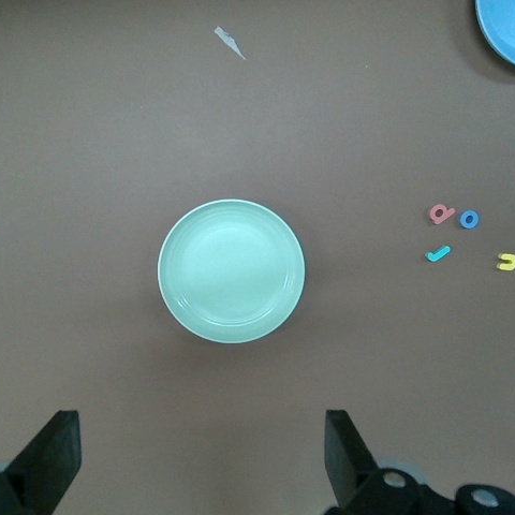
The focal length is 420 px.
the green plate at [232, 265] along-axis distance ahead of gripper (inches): 16
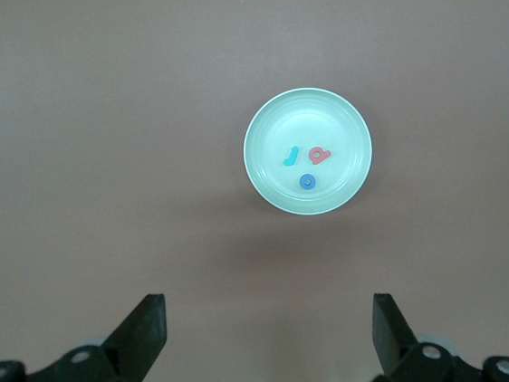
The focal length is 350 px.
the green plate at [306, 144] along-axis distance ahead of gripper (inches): 16
